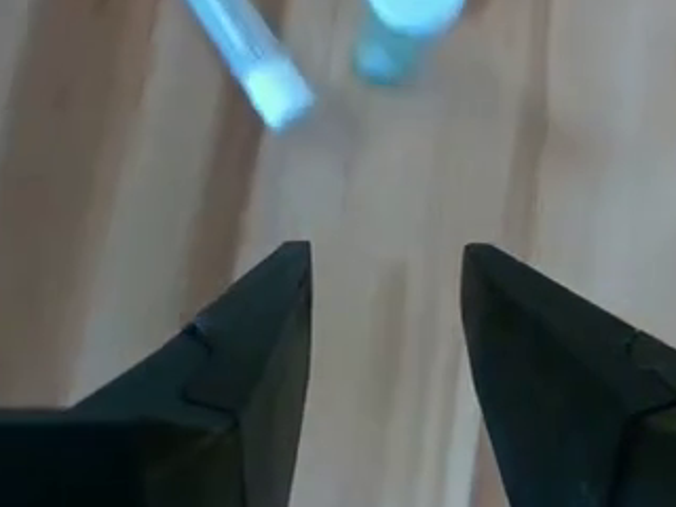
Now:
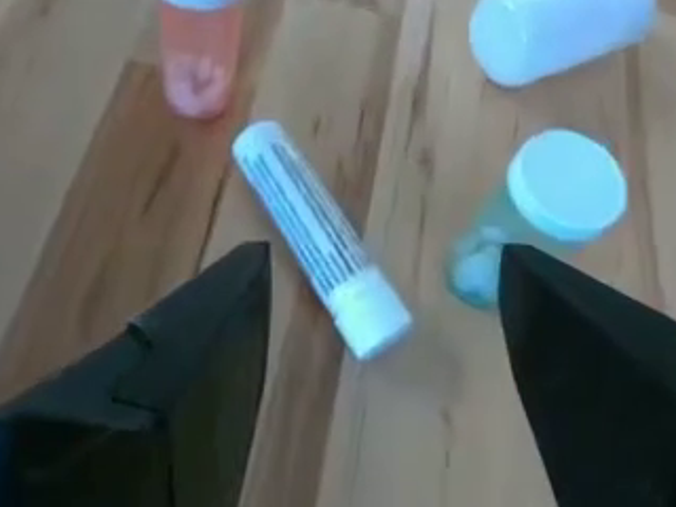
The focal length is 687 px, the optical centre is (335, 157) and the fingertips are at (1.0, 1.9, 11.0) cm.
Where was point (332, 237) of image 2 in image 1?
[247, 37]
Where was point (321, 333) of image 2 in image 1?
[242, 108]
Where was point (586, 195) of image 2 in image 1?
out of view
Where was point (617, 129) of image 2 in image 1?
out of view
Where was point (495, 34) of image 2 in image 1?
out of view
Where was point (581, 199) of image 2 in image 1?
[425, 2]
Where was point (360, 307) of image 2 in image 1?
[273, 90]
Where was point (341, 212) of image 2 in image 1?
[256, 12]
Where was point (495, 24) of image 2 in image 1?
out of view
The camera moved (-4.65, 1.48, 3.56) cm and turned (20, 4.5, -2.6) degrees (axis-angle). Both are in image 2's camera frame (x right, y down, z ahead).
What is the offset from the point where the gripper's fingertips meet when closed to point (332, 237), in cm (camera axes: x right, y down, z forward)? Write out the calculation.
In image 1: (247, 37)
Lens distortion: small
Corrected for the turn = (247, 37) rotated by (-20, -4.5, 2.6) degrees = (191, 274)
Disparity in x = 191 - 332 = -141 px
Pixels from centre = 191 - 335 = -144 px
Depth = (focal length * move right - pixels from centre * move ahead) / disparity = (687 * (-4.65) - (-144) * 3.56) / (-141) = (-3194.55 - (-512.64)) / (-141) = -2681.91 / (-141) = 19.0 cm
Right of the camera = (x - centre x) * depth / focal length = (332 - 335) * 19.0 / 687 = -0.1 cm
Down from the camera = (y - centre y) * depth / focal length = (237 - 157) * 19.0 / 687 = 2.2 cm
From the fingertips = (right, down, depth) - fingertips = (-0.1, 2.2, 19.0) - (1.0, 1.9, 11.0) = (-1.1, 0.3, 8.0) cm
Between the fingers? no
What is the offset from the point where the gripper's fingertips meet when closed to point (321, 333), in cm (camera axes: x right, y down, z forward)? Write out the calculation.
In image 1: (242, 108)
Lens distortion: small
Corrected for the turn = (242, 108) rotated by (-20, -4.5, 2.6) degrees = (178, 348)
Disparity in x = 178 - 321 = -143 px
Pixels from centre = 178 - 335 = -157 px
Depth = (focal length * move right - pixels from centre * move ahead) / disparity = (687 * (-4.65) - (-157) * 3.56) / (-143) = (-3194.55 - (-558.92)) / (-143) = -2635.63 / (-143) = 18.4 cm
Right of the camera = (x - centre x) * depth / focal length = (321 - 335) * 18.4 / 687 = -0.4 cm
Down from the camera = (y - centre y) * depth / focal length = (333 - 157) * 18.4 / 687 = 4.7 cm
From the fingertips = (right, down, depth) - fingertips = (-0.4, 4.7, 18.4) - (1.0, 1.9, 11.0) = (-1.4, 2.8, 7.4) cm
Between the fingers? no
